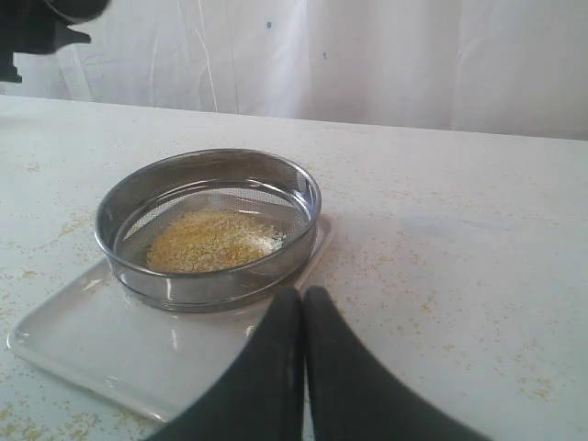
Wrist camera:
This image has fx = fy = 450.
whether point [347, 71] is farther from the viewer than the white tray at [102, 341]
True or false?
True

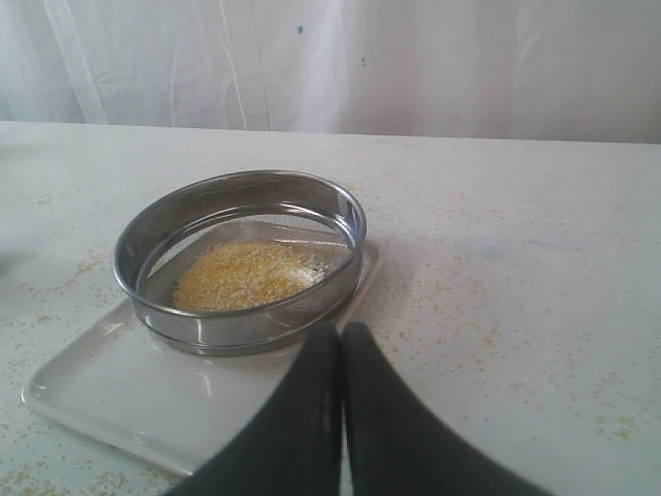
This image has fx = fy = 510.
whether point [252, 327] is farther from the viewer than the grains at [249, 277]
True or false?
False

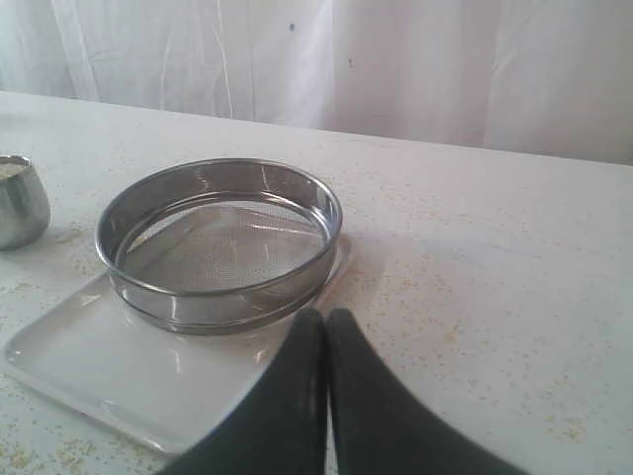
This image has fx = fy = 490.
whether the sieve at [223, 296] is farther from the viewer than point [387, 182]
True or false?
False

